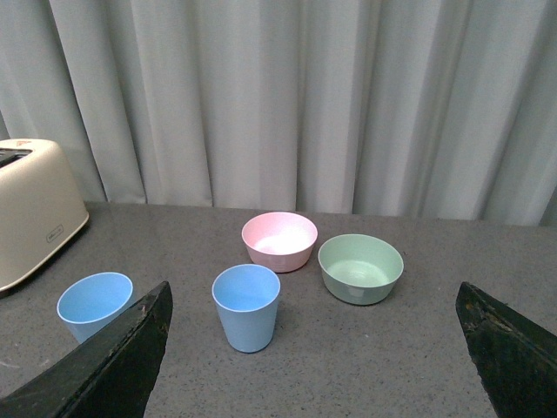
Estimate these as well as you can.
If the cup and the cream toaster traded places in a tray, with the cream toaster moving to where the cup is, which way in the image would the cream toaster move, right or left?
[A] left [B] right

B

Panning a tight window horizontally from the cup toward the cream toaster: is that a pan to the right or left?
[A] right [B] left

B

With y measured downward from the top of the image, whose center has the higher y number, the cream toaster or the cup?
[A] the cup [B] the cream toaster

A

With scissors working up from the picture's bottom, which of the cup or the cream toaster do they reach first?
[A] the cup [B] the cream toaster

A

